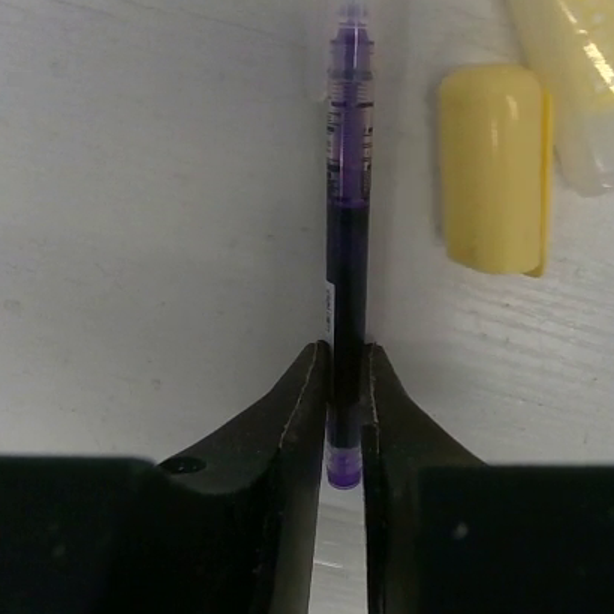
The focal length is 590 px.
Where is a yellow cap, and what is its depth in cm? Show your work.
Position in the image: (494, 107)
Edges: (496, 65), (496, 273)
Size in pixels = 273 - 65 = 208 px
Real size ≈ 4.0 cm
Distance = focal length * real size / size in pixels = 590 * 4.0 / 208 = 11.3 cm
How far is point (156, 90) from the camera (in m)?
0.13
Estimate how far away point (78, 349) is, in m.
0.15
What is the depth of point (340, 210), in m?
0.13
